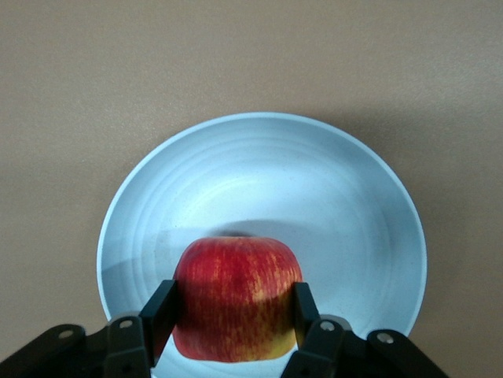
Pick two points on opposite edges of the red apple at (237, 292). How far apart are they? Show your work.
Physical size ≈ 5.8 cm
Opposite edges: (235, 363), (239, 237)
Size in the image = √((239 - 235)² + (363 - 237)²) = 126 px
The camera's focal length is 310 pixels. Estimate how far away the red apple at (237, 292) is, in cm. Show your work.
Distance from the camera = focal length · physical size / size in the image = 310 · 5.8 / 126 = 14.3 cm
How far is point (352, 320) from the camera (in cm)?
20.7
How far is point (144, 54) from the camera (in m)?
0.18
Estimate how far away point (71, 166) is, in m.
0.20
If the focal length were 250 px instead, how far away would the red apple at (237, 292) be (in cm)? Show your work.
Distance from the camera = focal length · physical size / size in the image = 250 · 5.8 / 126 = 11.5 cm
